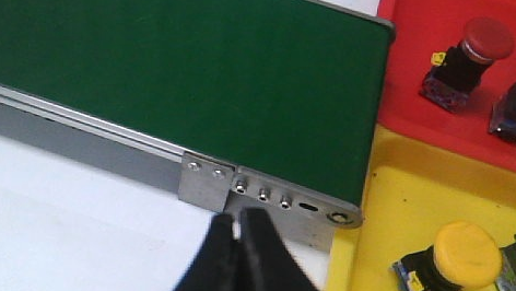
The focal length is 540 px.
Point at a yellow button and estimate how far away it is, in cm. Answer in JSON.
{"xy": [465, 253], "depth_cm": 29.7}
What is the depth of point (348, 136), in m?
0.34
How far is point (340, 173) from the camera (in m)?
0.33
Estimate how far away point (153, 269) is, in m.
0.35
